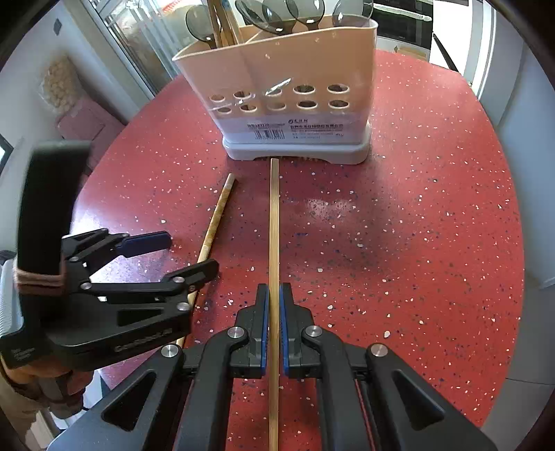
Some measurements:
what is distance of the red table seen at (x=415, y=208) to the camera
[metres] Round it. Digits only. 0.14
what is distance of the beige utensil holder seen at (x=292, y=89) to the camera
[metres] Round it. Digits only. 0.11
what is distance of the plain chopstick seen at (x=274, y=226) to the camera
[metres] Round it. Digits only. 0.13
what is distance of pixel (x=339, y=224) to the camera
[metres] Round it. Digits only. 0.16
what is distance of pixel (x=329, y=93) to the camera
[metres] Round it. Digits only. 0.11
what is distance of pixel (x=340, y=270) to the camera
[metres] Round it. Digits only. 0.14
